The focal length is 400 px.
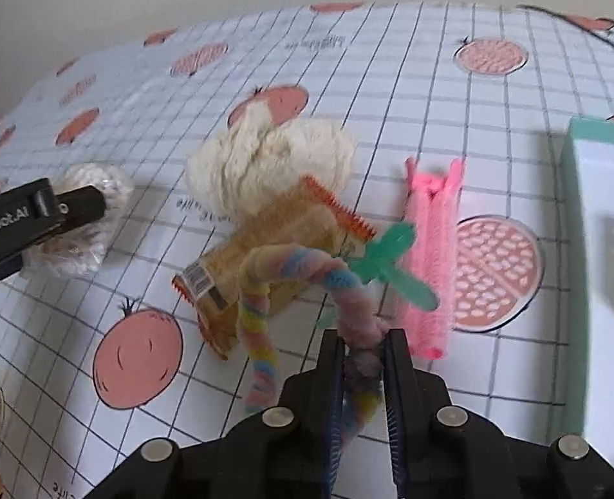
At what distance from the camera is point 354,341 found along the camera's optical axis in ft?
0.372

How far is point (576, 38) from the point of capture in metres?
0.277

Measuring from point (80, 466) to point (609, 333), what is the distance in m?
0.293

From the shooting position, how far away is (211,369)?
196mm

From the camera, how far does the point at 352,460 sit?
0.153m

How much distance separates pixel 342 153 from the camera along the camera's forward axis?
231 millimetres

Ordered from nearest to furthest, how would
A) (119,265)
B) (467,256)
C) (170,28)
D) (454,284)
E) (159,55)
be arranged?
(454,284) < (467,256) < (119,265) < (159,55) < (170,28)

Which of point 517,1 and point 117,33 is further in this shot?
point 117,33

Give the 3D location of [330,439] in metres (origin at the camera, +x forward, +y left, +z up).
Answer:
(0.076, -0.004, -0.040)

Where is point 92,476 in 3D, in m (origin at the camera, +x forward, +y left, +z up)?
(0.176, 0.127, -0.129)

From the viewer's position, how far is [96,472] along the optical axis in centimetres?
17.6

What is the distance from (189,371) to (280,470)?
0.467 ft

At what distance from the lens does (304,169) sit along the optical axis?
225mm

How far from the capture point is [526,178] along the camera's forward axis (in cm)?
20.7

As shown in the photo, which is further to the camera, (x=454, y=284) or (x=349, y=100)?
(x=349, y=100)

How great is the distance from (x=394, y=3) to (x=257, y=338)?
412mm

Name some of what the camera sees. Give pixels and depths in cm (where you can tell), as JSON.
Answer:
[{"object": "green propeller toy", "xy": [385, 254], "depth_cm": 16.9}, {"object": "teal-rimmed white tray", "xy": [577, 247], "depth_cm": 15.6}, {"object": "pastel rainbow pipe cleaner", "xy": [288, 273]}]

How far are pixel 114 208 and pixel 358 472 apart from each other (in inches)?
6.91
